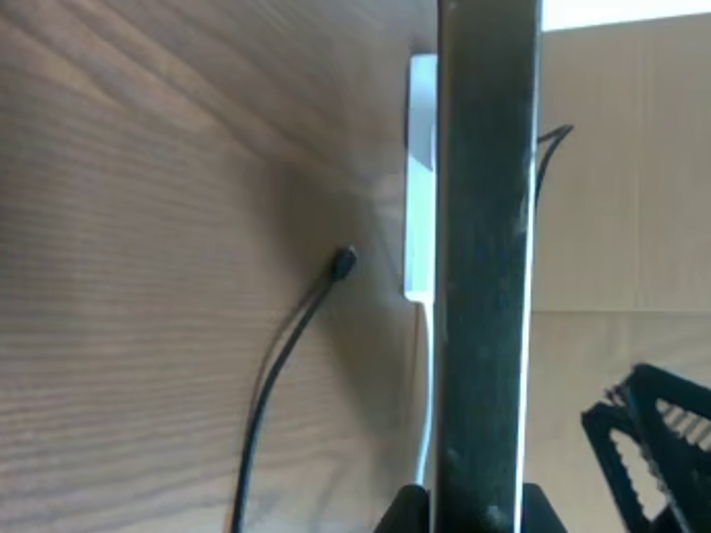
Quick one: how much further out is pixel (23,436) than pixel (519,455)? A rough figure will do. 179 millimeters
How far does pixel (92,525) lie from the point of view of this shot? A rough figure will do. 273 millimeters
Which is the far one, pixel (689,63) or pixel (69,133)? pixel (689,63)
